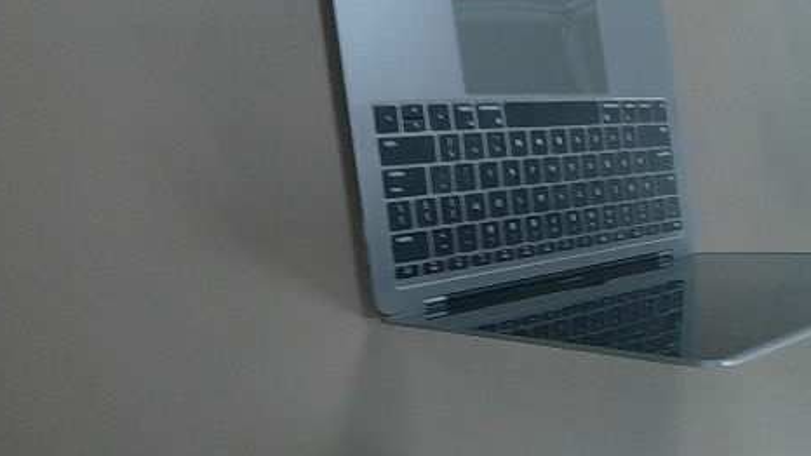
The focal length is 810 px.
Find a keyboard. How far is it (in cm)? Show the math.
Position in the image: (495, 185)
Edge pixels: (518, 103), (539, 256)
Size in pixels = sqrt((539 - 518)^2 + (256 - 103)^2) = 154 px
Physical size: about 10.0 cm
Distance = focal length * physical size / size in pixels = 810 * 10.0 / 154 = 52.6 cm
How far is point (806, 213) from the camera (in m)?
0.76
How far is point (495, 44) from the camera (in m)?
0.51
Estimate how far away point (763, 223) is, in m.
0.71
